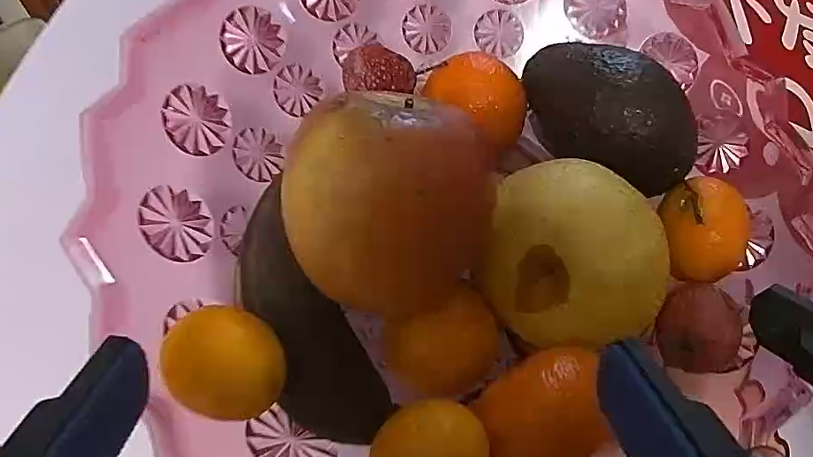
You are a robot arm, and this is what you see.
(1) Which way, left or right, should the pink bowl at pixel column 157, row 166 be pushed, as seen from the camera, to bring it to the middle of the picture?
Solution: Right
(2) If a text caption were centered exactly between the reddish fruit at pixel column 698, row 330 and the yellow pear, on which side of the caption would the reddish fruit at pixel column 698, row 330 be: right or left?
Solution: Right
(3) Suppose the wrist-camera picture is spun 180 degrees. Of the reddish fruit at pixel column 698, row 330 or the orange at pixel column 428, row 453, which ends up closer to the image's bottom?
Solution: The reddish fruit
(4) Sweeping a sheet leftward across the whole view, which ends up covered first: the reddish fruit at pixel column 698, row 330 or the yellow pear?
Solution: The reddish fruit
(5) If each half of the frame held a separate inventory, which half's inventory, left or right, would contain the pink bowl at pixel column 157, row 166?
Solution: Left
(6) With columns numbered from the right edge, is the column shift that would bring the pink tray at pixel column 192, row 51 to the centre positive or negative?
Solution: Negative
